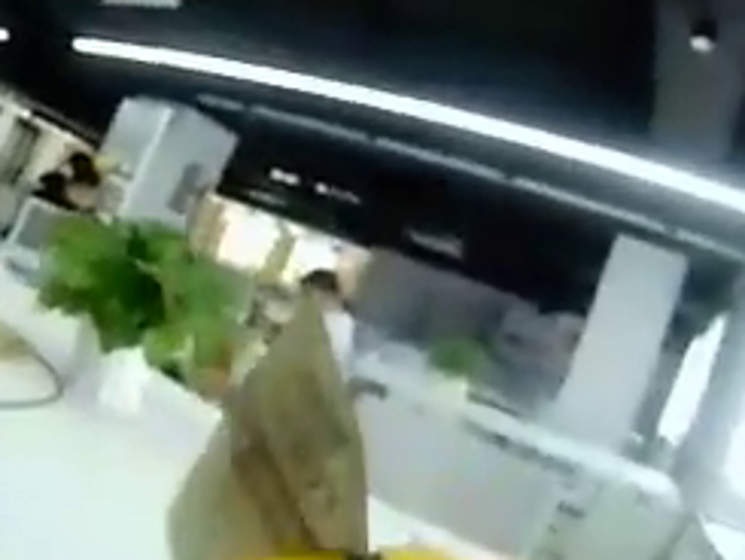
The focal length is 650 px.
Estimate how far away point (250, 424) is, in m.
0.13
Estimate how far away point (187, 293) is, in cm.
98.1
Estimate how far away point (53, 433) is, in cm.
77.6
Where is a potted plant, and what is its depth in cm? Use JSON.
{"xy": [153, 302], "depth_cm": 95.3}
